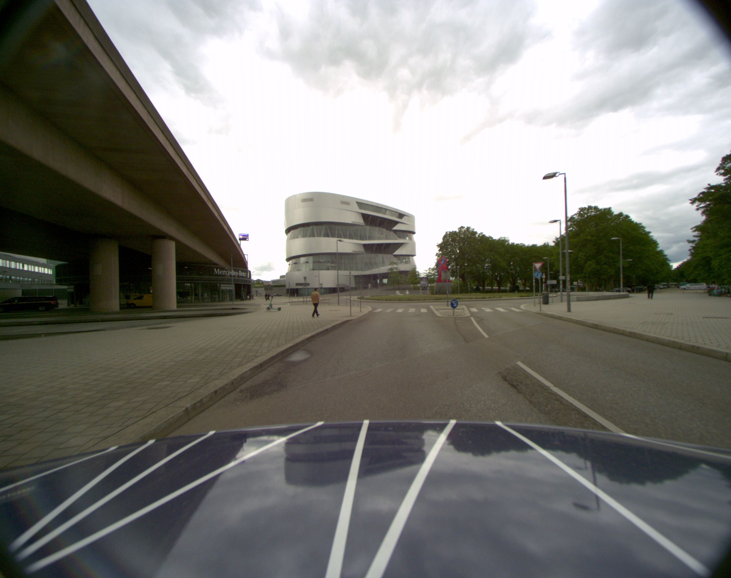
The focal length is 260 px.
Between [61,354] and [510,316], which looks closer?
[61,354]

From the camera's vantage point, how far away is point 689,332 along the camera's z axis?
277 inches

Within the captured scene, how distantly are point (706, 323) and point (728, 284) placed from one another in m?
29.6

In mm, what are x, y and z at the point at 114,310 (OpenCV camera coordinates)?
(-24918, 1837, 25387)

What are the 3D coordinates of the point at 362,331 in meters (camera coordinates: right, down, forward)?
(-0.18, 1.69, 10.98)

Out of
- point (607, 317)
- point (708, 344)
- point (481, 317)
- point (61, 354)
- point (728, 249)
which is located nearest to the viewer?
point (708, 344)

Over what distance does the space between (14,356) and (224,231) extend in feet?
115

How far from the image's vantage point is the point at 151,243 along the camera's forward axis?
29969 mm

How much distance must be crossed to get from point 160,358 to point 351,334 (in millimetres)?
5983

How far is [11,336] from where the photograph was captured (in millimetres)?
10704

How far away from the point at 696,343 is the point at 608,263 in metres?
69.2

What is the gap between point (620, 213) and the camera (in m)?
57.3

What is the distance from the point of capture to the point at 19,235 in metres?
27.0

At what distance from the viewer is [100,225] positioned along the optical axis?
71.3ft

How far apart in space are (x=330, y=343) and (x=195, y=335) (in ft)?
16.0

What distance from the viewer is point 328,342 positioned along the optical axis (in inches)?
341

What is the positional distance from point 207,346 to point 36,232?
4011 cm

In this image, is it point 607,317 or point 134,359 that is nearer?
point 134,359

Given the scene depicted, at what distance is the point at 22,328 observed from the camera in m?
13.2

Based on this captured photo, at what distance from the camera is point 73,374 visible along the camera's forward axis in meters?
4.79

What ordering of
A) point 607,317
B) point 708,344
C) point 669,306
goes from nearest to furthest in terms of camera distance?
1. point 708,344
2. point 607,317
3. point 669,306

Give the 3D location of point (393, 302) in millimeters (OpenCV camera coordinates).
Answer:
(3336, 1341, 32188)

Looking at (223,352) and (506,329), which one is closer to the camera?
(223,352)
